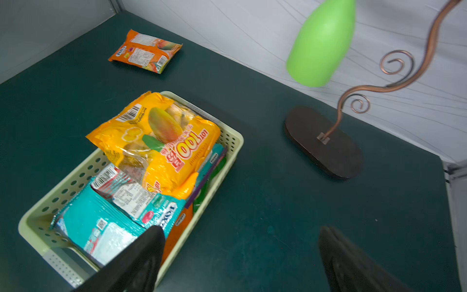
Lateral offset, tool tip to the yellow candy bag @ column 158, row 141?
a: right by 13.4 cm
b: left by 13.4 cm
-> b
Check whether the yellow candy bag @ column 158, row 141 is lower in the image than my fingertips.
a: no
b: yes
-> a
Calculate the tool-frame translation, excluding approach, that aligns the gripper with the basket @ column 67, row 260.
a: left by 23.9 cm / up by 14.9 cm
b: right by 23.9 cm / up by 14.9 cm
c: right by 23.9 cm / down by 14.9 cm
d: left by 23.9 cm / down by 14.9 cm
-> d
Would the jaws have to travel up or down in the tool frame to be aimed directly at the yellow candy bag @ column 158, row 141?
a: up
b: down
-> b
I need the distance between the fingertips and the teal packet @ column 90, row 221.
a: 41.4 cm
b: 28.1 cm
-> b
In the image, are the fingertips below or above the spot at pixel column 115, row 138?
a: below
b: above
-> a
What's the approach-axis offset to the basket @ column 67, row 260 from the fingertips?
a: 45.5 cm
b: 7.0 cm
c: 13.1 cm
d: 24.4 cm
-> b
